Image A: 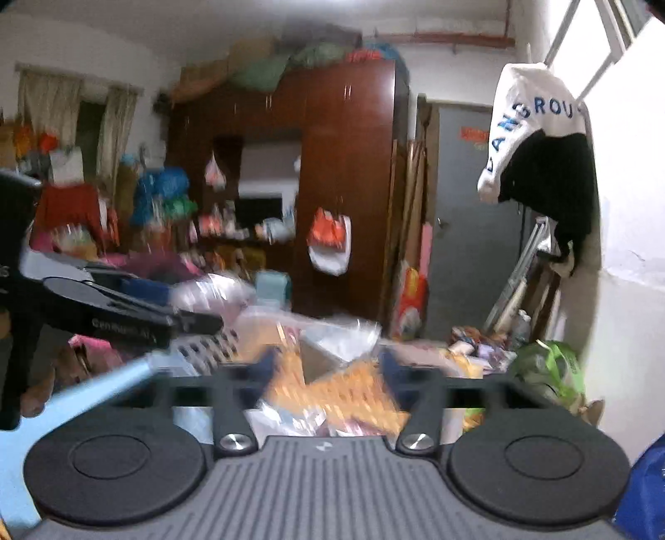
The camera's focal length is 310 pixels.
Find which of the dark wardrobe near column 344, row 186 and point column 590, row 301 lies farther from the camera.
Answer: The dark wardrobe near column 344, row 186.
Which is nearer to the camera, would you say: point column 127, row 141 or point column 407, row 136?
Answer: Point column 407, row 136.
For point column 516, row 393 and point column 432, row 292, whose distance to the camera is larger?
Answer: Point column 432, row 292.
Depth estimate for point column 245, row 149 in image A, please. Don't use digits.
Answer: Three hundred twenty-eight centimetres.
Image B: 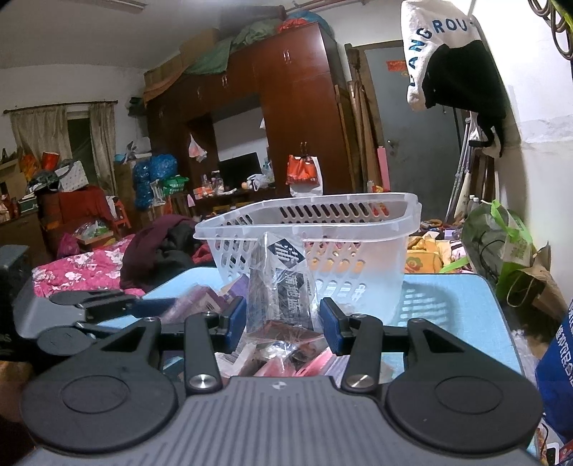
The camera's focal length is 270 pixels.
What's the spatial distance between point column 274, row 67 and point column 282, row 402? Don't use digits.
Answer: Two hundred eighty-seven centimetres.
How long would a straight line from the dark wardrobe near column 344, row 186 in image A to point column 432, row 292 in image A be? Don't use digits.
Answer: One hundred fifteen centimetres.
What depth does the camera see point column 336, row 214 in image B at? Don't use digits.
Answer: Forty-three centimetres.
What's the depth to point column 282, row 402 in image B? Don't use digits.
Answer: Five centimetres.
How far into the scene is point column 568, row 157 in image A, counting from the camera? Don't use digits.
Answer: Eighty-three centimetres.
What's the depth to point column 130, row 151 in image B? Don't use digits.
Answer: Three hundred twenty-four centimetres.
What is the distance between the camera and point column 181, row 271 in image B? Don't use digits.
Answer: One hundred four centimetres.
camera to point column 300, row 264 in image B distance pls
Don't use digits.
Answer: Fifteen centimetres.
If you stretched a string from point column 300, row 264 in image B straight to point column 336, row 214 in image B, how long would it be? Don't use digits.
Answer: Twenty-nine centimetres.
